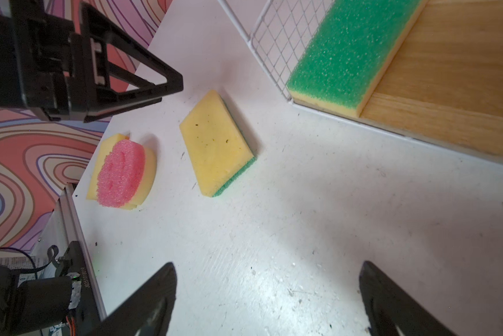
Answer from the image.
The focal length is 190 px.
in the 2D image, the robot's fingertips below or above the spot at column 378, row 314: above
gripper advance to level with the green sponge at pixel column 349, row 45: 12.0 cm
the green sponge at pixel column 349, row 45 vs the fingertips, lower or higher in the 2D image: higher
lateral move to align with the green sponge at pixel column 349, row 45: 6.7 cm right
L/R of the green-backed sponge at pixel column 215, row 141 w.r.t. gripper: left
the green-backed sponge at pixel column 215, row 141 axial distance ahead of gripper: 15.5 cm
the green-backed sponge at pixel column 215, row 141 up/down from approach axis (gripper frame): 0.4 cm up
